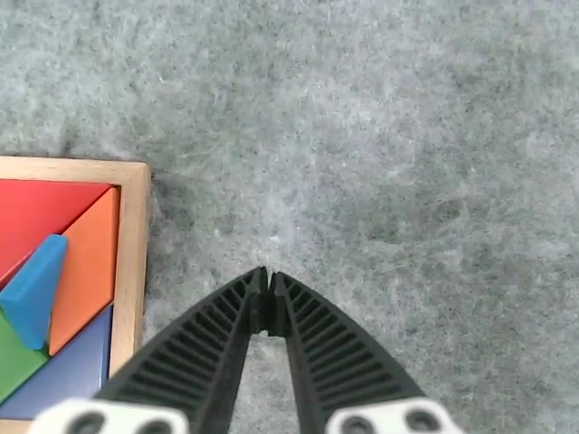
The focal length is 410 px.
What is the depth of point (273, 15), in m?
0.20
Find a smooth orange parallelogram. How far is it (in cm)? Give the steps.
Position in the image: (85, 289)
Edges: (63, 269), (114, 276)
Size in pixels = sqrt((114 - 63)^2 + (276 - 269)^2) = 51 px
True size ≈ 2.2 cm
Depth = focal length * true size / size in pixels = 410 * 2.2 / 51 = 17.7 cm
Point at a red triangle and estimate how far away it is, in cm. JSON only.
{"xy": [37, 208], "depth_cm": 17.9}
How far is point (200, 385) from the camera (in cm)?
8.3
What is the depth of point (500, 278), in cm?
19.0
